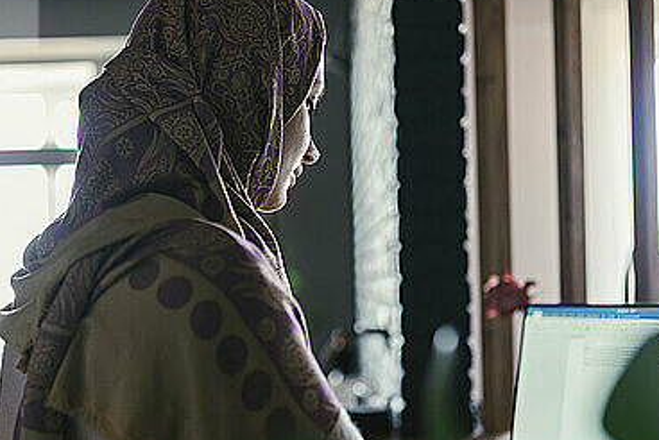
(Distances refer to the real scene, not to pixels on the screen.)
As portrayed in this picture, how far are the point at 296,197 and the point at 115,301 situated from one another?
13.7 ft

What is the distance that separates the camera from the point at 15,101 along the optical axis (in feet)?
17.3

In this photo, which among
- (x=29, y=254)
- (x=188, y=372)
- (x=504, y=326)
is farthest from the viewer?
(x=504, y=326)

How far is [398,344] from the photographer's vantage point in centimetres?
286

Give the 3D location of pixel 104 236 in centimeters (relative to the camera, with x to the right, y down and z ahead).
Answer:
(-20, 2, 109)

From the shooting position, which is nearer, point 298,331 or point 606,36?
point 298,331

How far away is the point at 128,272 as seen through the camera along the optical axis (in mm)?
1060

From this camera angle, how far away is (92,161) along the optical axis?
1.20 m

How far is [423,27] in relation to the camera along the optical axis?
2694 millimetres

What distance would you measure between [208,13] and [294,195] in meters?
3.93

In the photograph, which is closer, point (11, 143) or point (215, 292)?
point (215, 292)

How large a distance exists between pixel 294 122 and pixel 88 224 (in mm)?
363

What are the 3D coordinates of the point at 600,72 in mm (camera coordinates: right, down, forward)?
(1102, -599, 4929)

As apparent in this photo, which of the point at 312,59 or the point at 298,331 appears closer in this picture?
the point at 298,331

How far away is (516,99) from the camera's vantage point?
5044 mm

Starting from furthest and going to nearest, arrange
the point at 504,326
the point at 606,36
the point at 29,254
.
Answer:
the point at 606,36, the point at 504,326, the point at 29,254

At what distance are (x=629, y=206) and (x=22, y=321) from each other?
402 centimetres

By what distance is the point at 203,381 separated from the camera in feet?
3.29

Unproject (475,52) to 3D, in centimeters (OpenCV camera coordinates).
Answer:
(35, -40, 287)

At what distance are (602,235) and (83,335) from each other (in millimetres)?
4041

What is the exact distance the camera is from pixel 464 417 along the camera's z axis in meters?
2.34

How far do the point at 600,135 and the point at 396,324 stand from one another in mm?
2315

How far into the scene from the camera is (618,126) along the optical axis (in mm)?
4948
